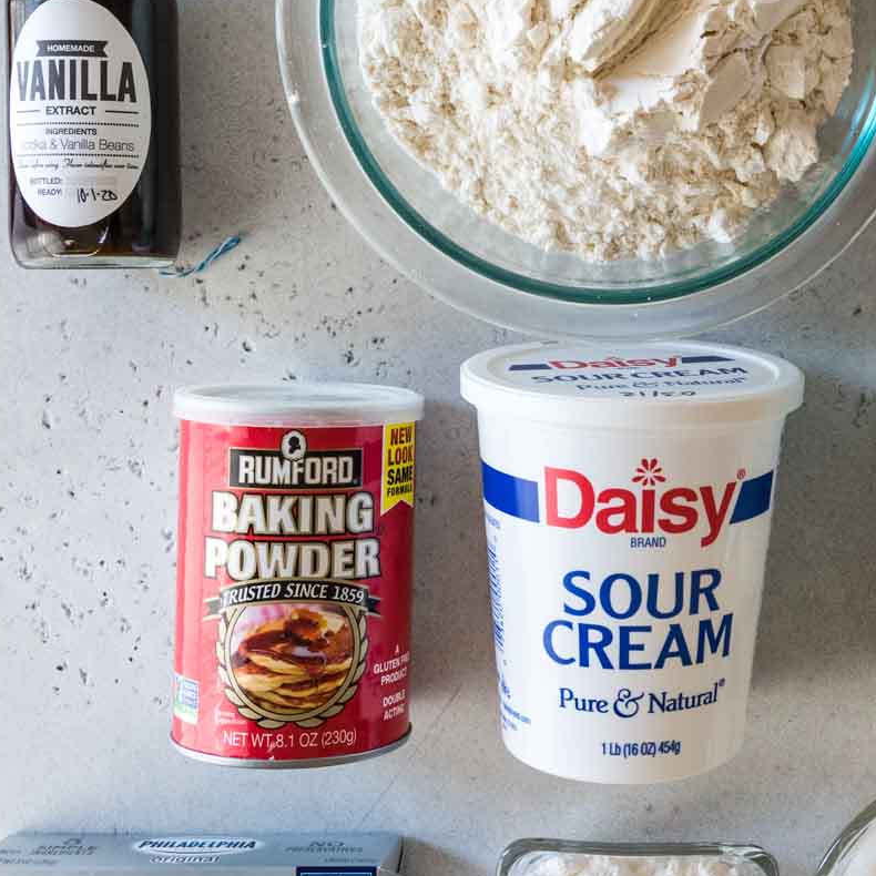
- Estimate the camera's range to the sour cream container. Reply in plain English.
- From the viewpoint of this photo, the sour cream container is 44.4 centimetres away.
- which one is more distant point (226, 225) or point (608, 455)
Reply in plain English.
- Checking point (226, 225) against point (608, 455), the farther from the camera turns out to be point (226, 225).
- Can you tell how far point (563, 112) is from the camera? Reply in plain English.
- The z-distance from the camera to point (563, 112) is 44.7 centimetres.
- How far would I have to move to get from point (563, 112) to the sour cream container located at (628, 547) in a straight line? Reply in plain English.
- Straight-line distance, point (563, 112) to the sour cream container located at (628, 547): 11.3 centimetres.
